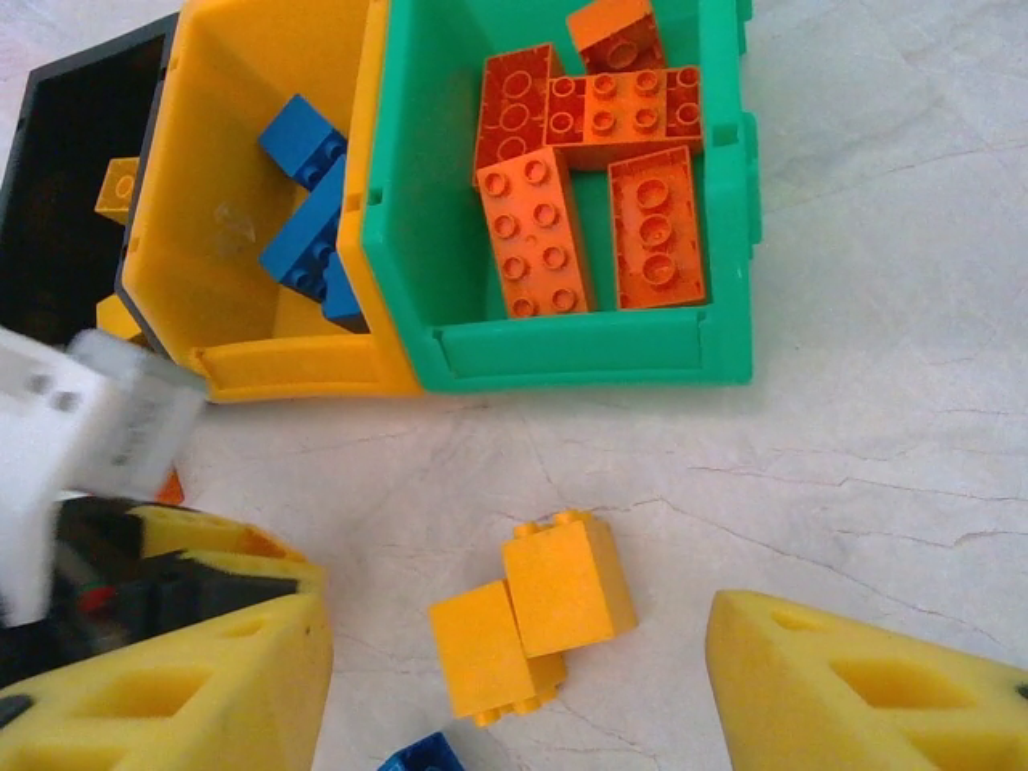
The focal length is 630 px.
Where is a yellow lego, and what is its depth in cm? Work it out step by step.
Location: (566, 577)
Endpoints: (553, 526), (582, 644)
Apparent size = √((582 − 553)² + (644 − 526)²) = 122 px
Actual size ≈ 3.8 cm
Distance from the camera = focal length × actual size ÷ apparent size = 630 × 3.8 ÷ 122 = 19.6 cm
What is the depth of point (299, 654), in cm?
8.1
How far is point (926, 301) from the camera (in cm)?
20.9
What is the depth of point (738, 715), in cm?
8.2
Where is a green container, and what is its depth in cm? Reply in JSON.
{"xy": [426, 240], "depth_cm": 23.1}
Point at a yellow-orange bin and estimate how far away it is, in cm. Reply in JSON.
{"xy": [216, 199], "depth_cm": 29.4}
